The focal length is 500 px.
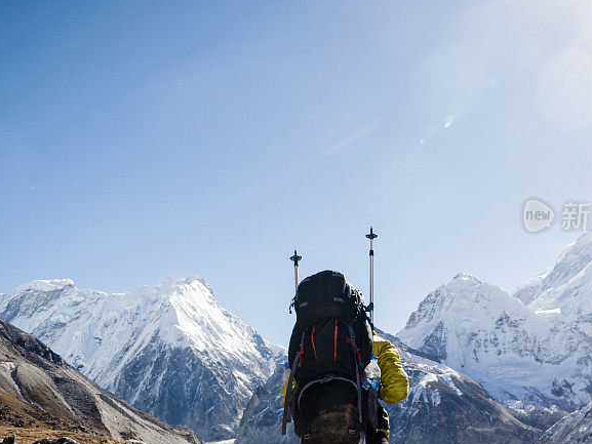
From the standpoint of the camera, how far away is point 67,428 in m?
77.0

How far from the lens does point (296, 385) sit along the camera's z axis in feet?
21.3

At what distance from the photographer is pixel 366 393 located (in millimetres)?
5960

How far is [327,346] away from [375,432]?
114 centimetres

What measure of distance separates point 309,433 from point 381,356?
4.46ft

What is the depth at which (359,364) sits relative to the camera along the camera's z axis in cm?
603

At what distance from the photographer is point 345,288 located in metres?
6.31

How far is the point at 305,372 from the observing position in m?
6.27

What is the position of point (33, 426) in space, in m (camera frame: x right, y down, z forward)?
(-35.04, 27.82, 70.62)

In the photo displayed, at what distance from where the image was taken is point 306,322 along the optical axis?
646cm

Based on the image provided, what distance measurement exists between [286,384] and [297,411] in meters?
0.35

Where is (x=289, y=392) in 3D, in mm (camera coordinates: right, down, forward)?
(-58, 2217, 6420)

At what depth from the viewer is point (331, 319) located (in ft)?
20.8

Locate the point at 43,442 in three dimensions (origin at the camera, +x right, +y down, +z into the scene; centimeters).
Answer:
(-810, 723, 1697)

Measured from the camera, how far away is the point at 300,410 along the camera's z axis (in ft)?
19.9
